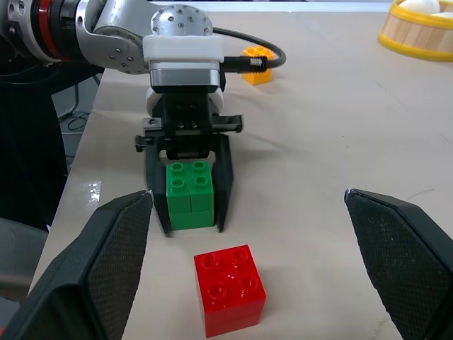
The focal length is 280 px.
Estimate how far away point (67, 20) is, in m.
0.223
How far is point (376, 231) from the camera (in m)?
0.083
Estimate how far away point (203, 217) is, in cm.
19.7
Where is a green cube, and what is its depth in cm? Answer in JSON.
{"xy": [193, 187], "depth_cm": 18.2}
